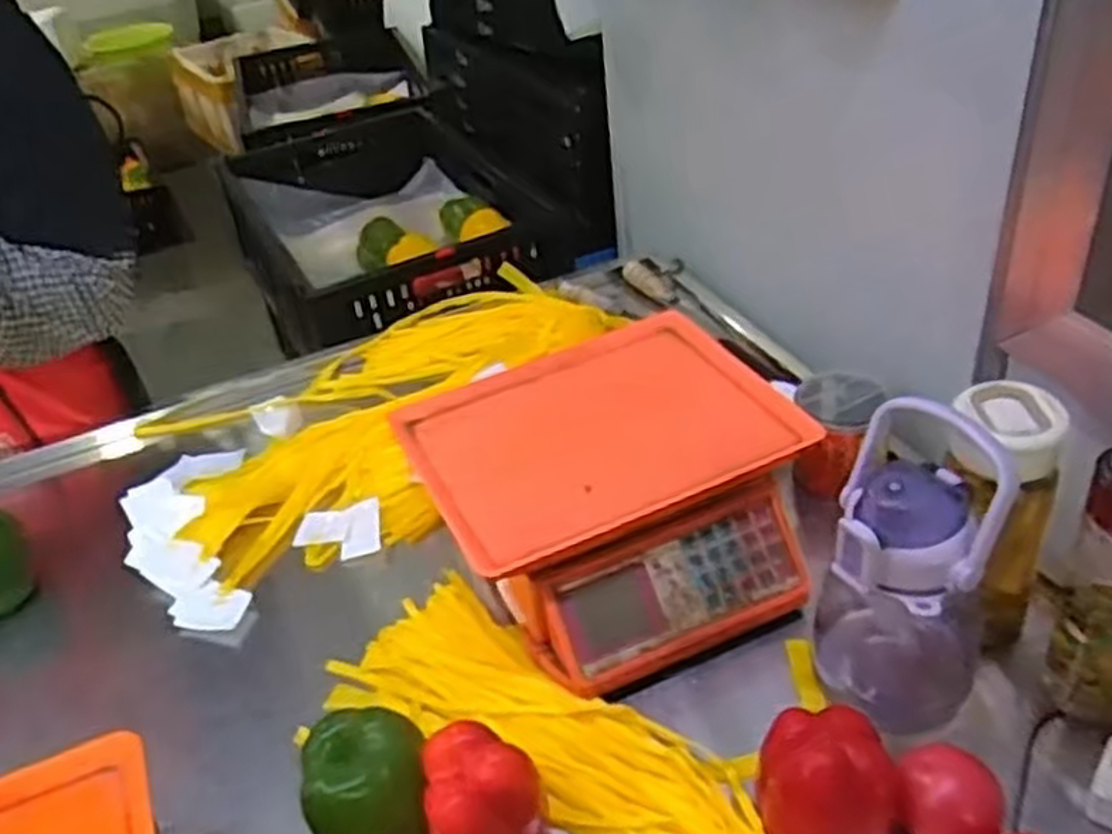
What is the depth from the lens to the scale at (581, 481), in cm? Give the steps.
Opposite edges: (470, 569), (811, 415)
True size across the view: about 32.0 cm
Apparent size = sqrt((811 - 470)^2 + (569 - 415)^2) = 374 px
Focal length: about 990 px
Depth = focal length * true size / apparent size = 990 * 32.0 / 374 = 84.7 cm
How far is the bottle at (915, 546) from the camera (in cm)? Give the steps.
Opposite edges: (952, 407), (877, 728)
True size across the view: about 22.8 cm
Apparent size = sqrt((952 - 877)^2 + (728 - 407)^2) = 330 px
Depth = focal length * true size / apparent size = 990 * 22.8 / 330 = 68.4 cm
